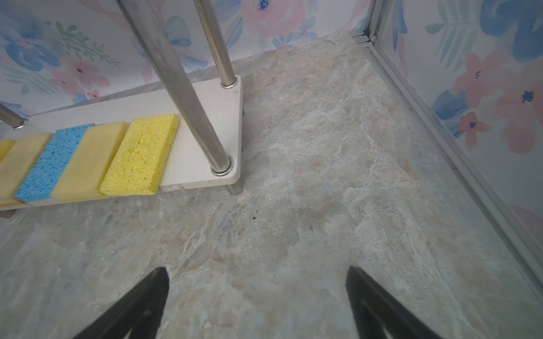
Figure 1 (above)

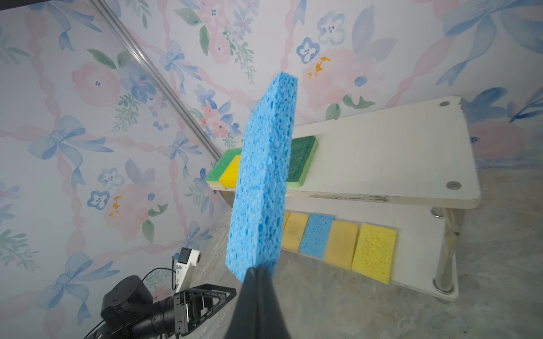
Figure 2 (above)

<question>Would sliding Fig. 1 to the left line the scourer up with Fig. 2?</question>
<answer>No.</answer>
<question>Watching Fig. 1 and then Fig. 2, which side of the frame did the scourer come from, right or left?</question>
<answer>Left.</answer>
